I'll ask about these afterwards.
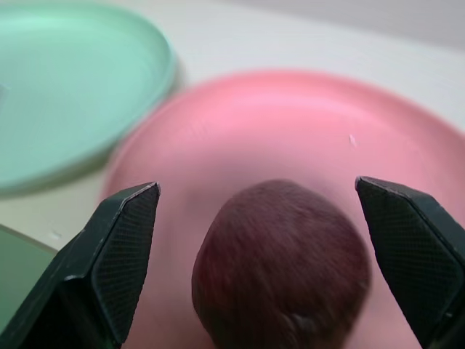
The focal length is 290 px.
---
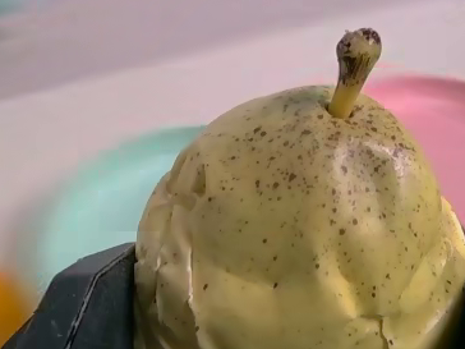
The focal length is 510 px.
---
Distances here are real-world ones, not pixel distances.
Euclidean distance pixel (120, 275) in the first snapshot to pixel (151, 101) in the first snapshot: 5in.
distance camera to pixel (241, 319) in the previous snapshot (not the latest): 3in.
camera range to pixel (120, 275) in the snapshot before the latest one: 3in.
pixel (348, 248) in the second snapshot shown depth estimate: 3in.
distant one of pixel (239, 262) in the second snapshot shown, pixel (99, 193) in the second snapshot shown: Pixel (99, 193) in the second snapshot shown.
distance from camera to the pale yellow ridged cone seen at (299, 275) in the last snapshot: 3in.
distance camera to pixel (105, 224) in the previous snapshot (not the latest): 3in.
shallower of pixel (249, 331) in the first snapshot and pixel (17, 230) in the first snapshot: Pixel (249, 331) in the first snapshot.
